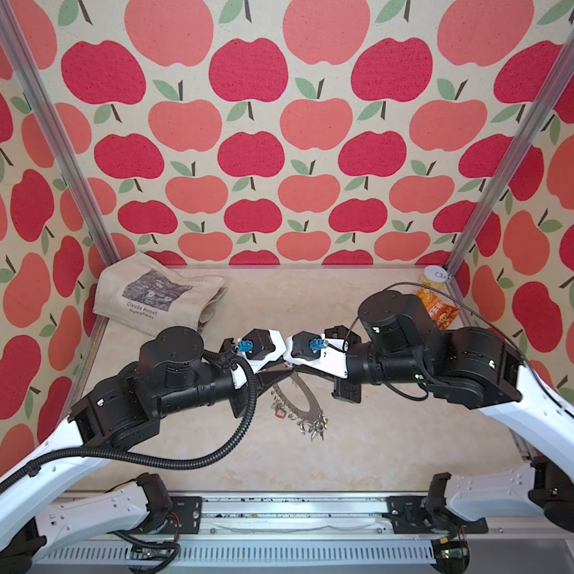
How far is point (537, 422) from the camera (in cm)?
38.1
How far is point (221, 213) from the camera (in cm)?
112.0
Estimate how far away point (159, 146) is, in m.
0.963
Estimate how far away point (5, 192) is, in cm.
74.9
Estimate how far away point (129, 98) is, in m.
0.867
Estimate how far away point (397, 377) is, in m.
0.441
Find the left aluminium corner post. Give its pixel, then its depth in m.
(46, 112), 0.860 m
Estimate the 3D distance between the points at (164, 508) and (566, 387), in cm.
89.3
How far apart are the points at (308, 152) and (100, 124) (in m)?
0.558
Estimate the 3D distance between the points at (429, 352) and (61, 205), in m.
0.988
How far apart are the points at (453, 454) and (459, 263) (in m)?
0.670
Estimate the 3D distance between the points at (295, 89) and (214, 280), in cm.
59.1
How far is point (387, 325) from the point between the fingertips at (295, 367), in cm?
21.1
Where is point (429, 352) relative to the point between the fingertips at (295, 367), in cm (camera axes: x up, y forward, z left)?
4.9, -16.9, -13.7
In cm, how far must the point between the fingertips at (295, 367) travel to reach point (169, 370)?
23.1
